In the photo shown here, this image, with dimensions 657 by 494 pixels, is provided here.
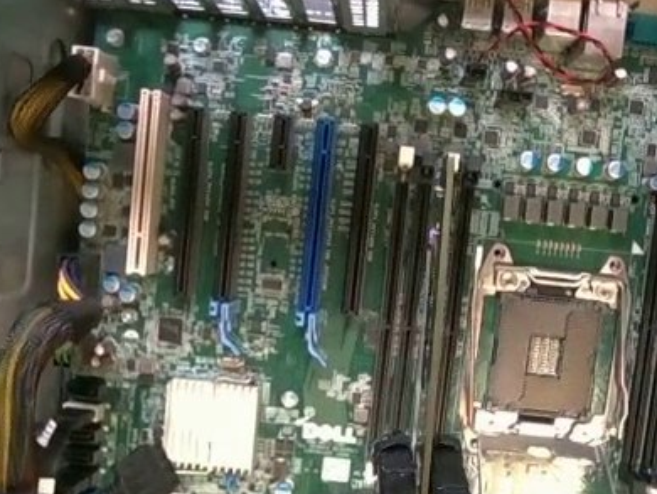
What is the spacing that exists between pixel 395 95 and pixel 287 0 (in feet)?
0.221

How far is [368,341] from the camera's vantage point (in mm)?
322

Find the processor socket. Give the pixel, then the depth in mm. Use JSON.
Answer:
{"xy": [543, 351], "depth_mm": 314}

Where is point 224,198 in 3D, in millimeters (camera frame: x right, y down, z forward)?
(-49, -23, 319)

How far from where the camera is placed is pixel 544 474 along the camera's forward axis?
31.7 cm

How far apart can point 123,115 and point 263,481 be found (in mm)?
190

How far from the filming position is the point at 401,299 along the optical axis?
1.043 ft

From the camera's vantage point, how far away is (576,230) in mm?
313

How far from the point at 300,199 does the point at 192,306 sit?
0.243ft

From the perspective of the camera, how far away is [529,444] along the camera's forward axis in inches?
12.18

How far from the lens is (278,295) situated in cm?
32.5

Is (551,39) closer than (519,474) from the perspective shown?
Yes

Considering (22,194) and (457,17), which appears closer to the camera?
(22,194)

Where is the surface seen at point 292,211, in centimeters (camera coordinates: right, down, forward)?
(-1.7, -1.7, 32.3)

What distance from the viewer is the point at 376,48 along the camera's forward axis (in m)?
0.318

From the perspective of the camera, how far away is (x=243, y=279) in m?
0.326

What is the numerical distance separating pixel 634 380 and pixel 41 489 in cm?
27.5

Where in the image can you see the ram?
(437, 299)
